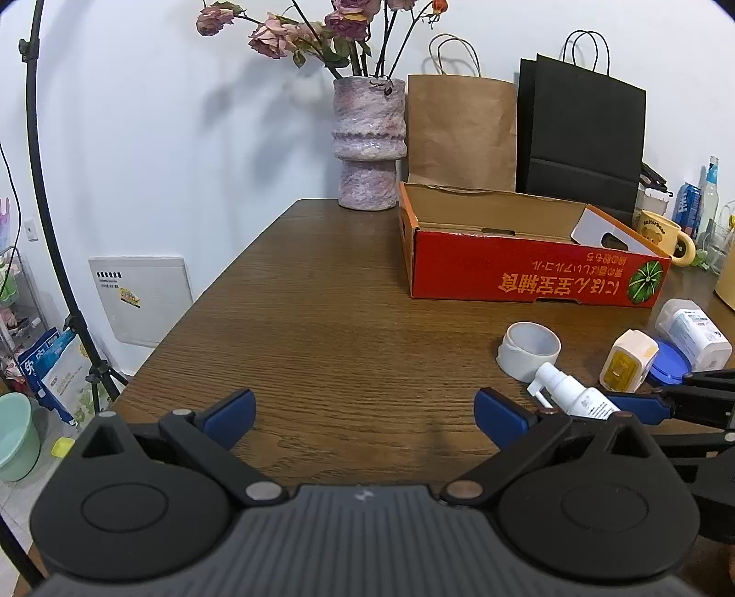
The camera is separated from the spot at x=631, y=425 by 7.6cm.
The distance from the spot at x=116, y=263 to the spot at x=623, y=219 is 130.8cm.
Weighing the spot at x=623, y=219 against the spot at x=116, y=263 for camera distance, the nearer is the spot at x=623, y=219.
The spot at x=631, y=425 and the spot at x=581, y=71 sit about 64.4cm from each other.
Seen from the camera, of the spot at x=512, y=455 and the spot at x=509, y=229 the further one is the spot at x=509, y=229.
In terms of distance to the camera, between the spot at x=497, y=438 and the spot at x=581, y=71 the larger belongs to the spot at x=581, y=71.
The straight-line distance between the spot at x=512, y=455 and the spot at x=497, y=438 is 4.5cm.
